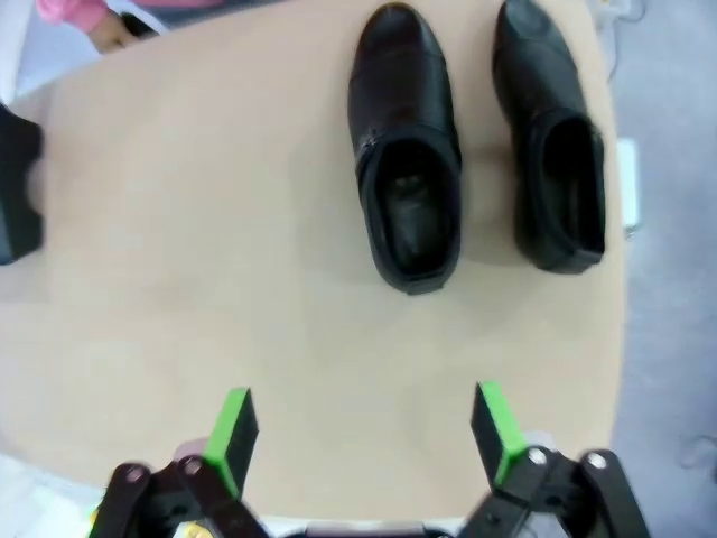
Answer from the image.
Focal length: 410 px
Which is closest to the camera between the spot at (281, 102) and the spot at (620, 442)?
The spot at (281, 102)
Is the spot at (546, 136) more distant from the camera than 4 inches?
Yes
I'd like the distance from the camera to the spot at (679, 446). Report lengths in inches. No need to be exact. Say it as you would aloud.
Forty-nine inches
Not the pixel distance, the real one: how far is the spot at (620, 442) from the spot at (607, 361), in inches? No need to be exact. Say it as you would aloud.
Fifty-one inches
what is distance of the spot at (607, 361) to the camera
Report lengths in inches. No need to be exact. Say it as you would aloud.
Fifteen inches
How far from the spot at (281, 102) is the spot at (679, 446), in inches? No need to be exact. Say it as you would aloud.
Seventy-six inches
